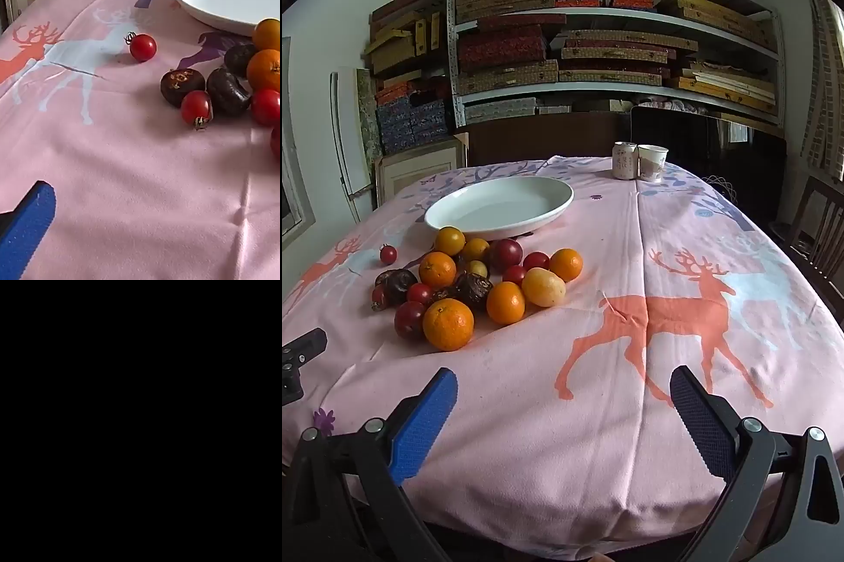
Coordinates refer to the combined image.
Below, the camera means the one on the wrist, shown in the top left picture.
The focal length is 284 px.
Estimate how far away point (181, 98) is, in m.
0.250
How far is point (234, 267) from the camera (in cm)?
13.6
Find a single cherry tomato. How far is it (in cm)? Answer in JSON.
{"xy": [143, 47], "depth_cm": 30.5}
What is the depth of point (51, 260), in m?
0.151
